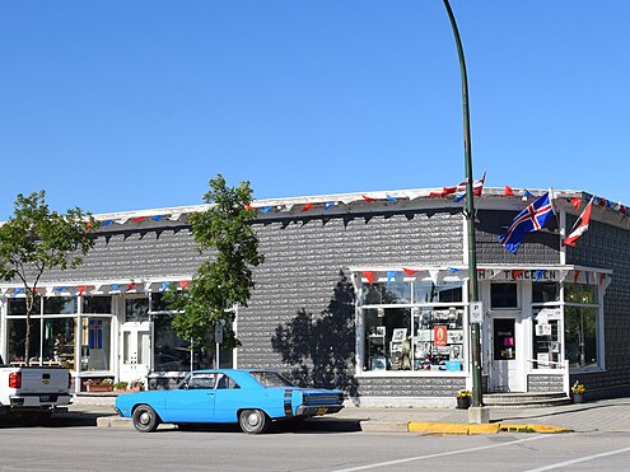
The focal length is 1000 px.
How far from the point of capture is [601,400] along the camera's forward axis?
2670cm

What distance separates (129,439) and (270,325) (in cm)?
827

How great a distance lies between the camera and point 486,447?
16713mm

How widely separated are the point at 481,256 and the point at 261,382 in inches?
296

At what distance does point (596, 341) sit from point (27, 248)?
1533 cm

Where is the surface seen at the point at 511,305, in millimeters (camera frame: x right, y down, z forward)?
(5057, 1807, 25788)

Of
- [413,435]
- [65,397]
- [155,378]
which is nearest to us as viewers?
[413,435]

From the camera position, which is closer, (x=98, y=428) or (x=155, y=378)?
(x=98, y=428)

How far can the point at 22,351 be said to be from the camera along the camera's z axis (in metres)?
31.2

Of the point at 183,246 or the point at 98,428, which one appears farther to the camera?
the point at 183,246

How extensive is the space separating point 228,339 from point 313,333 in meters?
2.54

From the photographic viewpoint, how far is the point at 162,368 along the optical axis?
29236 millimetres

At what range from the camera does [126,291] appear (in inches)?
1149

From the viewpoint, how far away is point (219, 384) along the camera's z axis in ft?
67.2

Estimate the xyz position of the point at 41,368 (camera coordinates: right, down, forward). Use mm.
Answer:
(-6169, 2986, 22883)

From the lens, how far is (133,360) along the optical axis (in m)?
29.9

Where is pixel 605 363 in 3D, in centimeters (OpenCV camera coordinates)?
(798, 350, 2740)

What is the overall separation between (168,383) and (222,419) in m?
7.97

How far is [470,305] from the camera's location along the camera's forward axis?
2021 cm

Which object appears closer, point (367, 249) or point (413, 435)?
point (413, 435)

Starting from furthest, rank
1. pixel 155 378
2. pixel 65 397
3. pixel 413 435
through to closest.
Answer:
1. pixel 155 378
2. pixel 65 397
3. pixel 413 435

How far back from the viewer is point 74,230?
87.4ft

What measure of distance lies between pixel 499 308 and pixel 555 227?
2540mm
